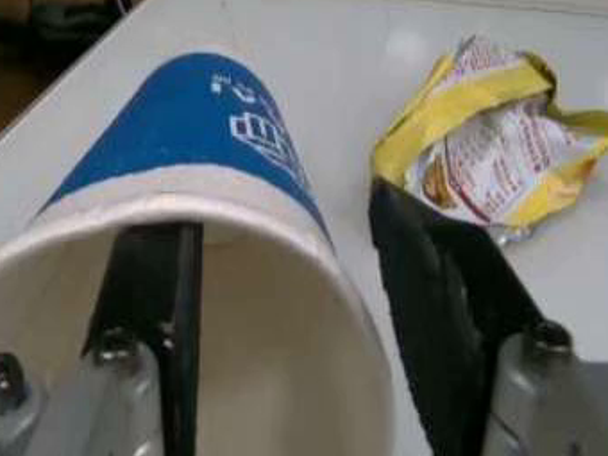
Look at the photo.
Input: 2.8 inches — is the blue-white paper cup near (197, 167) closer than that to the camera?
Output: nope
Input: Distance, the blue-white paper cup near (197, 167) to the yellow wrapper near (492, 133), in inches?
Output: about 5.9 inches
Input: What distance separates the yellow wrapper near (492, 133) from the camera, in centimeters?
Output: about 23.9 centimeters
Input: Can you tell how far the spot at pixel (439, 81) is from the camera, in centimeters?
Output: about 23.1 centimeters
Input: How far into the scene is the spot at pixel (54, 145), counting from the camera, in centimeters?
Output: about 26.1 centimeters
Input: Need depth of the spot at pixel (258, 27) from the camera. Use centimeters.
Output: about 34.0 centimeters
